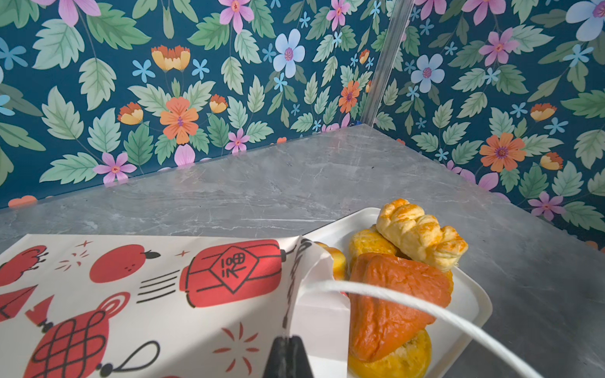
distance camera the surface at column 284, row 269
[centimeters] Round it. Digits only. 14
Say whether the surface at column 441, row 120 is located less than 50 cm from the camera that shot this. No
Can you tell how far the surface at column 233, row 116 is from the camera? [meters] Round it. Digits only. 0.56
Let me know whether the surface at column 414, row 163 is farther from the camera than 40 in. No
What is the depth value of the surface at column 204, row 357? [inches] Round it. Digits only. 4
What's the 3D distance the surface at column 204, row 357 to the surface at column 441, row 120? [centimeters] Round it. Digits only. 79
